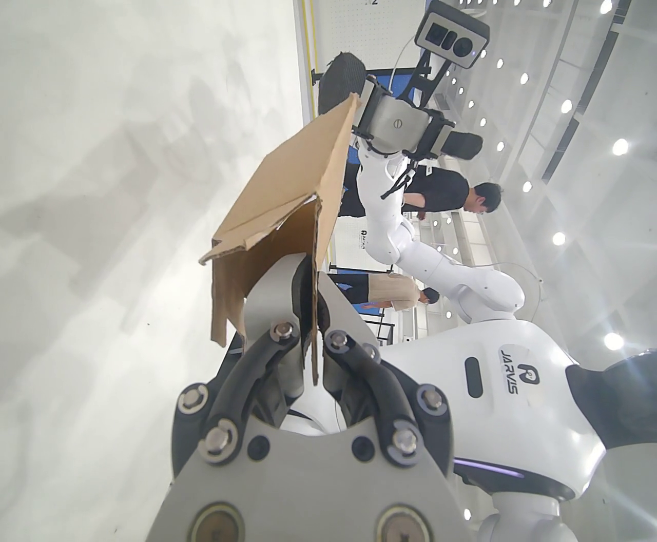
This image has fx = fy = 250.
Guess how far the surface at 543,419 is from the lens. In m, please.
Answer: 0.335 meters
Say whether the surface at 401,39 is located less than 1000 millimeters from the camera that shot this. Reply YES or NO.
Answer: NO
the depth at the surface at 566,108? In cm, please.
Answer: 336.0 centimeters
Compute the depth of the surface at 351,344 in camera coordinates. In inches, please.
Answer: 3.4 inches
